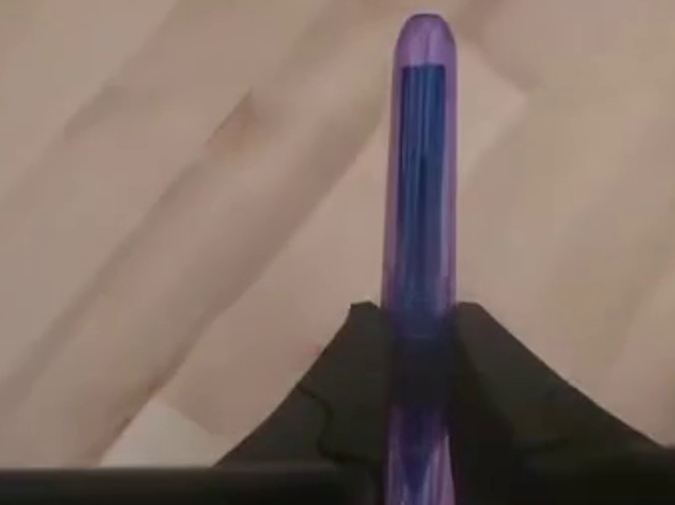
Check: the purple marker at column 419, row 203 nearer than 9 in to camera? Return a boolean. True
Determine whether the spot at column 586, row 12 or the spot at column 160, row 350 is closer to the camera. Comparing how far the spot at column 586, row 12 and the spot at column 160, row 350 are from the camera, the nearer is the spot at column 160, row 350.
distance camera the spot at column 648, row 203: From the lens, the spot at column 648, row 203 is about 10.9 in away.
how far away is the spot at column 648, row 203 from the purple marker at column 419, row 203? As the crow flies, the purple marker at column 419, row 203 to the spot at column 648, row 203 is 8.6 in.
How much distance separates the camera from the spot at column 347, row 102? In this image, the depth of the spot at column 347, row 102 is roughly 10.4 in.
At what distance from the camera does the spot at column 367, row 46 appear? Looking through the camera, the spot at column 367, row 46 is about 10.6 in away.
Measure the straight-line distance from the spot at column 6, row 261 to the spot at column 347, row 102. The vector from the spot at column 6, row 261 to the spot at column 347, row 102 has a length of 5.7 in.
